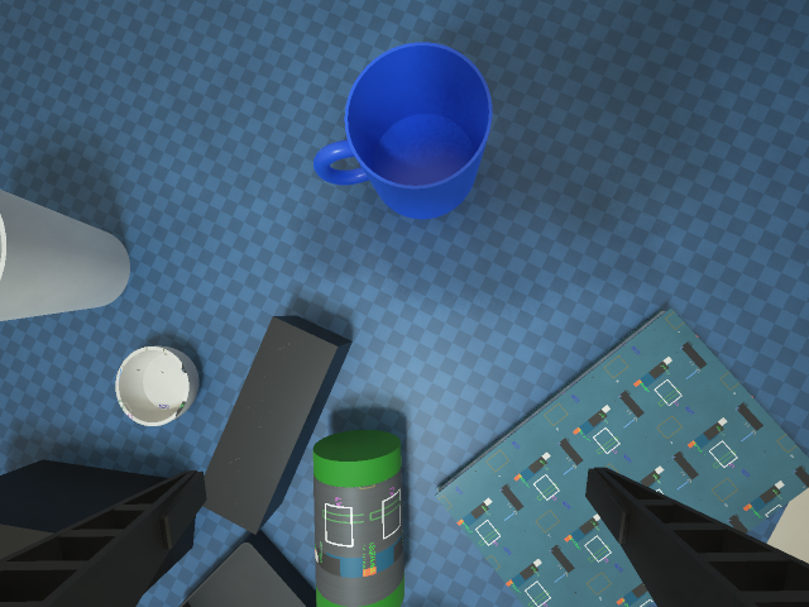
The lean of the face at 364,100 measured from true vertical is 1°.
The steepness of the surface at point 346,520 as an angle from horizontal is 1°.
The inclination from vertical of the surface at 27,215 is 9°.
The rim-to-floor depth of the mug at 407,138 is 68 mm.
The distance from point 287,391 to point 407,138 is 199 mm.
